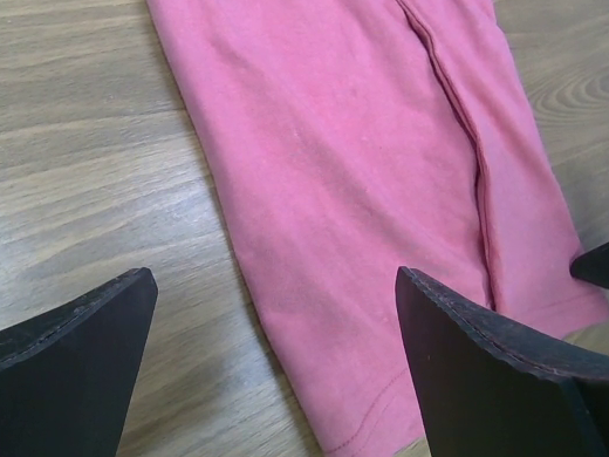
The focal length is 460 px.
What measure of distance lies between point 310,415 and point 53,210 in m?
0.138

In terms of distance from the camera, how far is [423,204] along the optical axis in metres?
0.258

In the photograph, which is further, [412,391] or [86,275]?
[412,391]

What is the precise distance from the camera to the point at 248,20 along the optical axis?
0.221 m

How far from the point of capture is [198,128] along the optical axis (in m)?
0.202

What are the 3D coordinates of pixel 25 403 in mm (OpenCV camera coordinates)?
(-49, 31, 79)

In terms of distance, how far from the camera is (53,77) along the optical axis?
18.0 centimetres

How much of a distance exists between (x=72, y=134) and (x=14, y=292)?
0.065 m

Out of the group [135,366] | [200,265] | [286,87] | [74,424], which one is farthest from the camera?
[286,87]

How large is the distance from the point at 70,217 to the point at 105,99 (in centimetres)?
5.2

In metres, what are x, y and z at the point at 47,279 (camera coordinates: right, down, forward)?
(-0.096, 0.019, 0.167)

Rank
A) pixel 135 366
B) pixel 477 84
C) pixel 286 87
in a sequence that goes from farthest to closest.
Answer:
1. pixel 477 84
2. pixel 286 87
3. pixel 135 366

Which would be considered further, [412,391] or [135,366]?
[412,391]

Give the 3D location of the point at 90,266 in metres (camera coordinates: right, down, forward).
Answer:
(-0.083, 0.015, 0.175)

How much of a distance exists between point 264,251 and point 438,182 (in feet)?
0.389

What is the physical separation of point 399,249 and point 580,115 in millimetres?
219

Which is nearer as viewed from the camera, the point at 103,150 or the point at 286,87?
the point at 103,150

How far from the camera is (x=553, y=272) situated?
0.296 meters

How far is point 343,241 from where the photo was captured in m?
0.228

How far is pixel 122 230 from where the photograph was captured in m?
0.183

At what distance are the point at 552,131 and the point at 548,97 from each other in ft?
0.087

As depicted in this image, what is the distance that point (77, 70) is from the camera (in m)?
0.185

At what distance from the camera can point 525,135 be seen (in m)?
0.302
